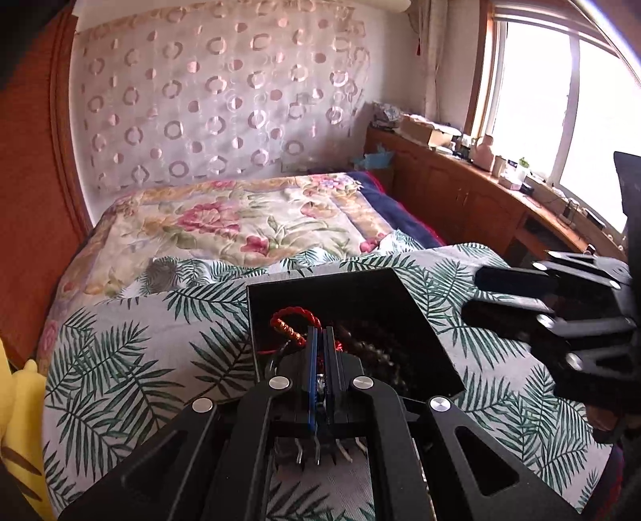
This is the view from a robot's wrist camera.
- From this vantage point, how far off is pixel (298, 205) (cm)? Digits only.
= 103.3
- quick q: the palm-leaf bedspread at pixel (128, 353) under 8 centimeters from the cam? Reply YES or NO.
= NO
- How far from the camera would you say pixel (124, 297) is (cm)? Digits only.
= 51.3
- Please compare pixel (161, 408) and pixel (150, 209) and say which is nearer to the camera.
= pixel (161, 408)
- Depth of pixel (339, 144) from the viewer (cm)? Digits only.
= 187.0
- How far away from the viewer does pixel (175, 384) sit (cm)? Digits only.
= 16.6
